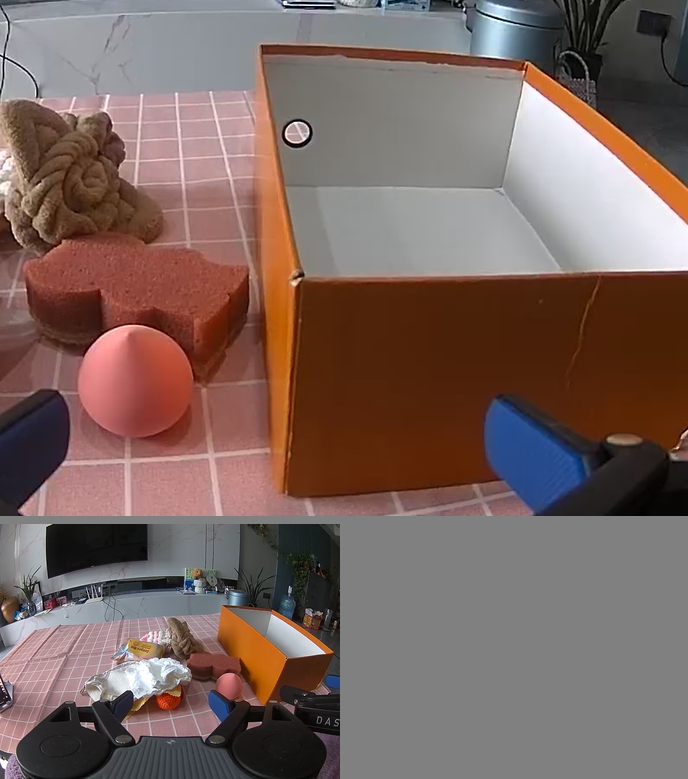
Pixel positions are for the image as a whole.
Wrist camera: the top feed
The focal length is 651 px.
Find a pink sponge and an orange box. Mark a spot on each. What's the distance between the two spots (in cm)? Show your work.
Pink sponge: pixel (136, 379), depth ≈ 25.8 cm
Orange box: pixel (464, 370), depth ≈ 22.4 cm
Gap across the image ≈ 12.6 cm
Depth gap = 25.8 - 22.4 = 3.4 cm
Total distance = sqrt(gap across the image^2 + depth gap^2) = sqrt(12.6^2 + 3.4^2) = 13.1 cm
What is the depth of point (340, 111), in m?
0.473
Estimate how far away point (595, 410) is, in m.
0.239
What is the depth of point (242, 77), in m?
1.672
